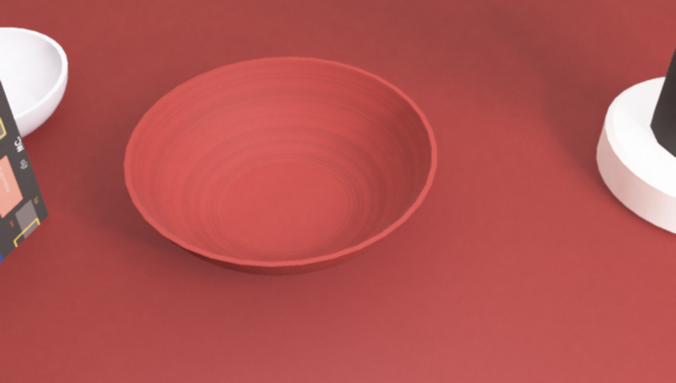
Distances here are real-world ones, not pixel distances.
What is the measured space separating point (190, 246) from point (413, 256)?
0.14 m

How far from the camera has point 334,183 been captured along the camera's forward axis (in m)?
0.54

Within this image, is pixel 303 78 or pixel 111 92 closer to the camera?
pixel 303 78

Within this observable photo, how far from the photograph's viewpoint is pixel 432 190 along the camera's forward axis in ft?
1.77

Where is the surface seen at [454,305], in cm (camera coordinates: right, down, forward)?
(6.7, 6.5, 47.4)

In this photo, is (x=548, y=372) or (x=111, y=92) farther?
(x=111, y=92)

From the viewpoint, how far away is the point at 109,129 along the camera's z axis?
0.59m

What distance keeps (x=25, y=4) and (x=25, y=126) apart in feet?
0.67

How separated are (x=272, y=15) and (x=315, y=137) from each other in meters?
0.17

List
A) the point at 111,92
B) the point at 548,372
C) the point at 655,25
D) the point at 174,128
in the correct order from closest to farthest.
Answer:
the point at 548,372
the point at 174,128
the point at 111,92
the point at 655,25

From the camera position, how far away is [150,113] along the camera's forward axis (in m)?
0.52

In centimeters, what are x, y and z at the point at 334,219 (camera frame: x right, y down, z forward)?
(-0.2, 1.8, 51.7)

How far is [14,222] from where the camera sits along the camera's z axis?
19.58 inches

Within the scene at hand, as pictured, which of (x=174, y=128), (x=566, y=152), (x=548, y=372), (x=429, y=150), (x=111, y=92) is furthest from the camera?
(x=111, y=92)

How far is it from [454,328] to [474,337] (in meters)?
0.01

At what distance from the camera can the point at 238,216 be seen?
0.52 metres

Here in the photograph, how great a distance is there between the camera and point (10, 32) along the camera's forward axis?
0.61m

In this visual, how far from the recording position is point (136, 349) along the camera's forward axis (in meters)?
0.45

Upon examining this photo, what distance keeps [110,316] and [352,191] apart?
16.8 cm

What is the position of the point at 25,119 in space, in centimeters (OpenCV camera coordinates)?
(-20.3, -4.7, 54.1)

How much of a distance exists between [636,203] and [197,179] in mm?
276

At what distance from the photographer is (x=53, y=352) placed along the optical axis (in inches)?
17.81
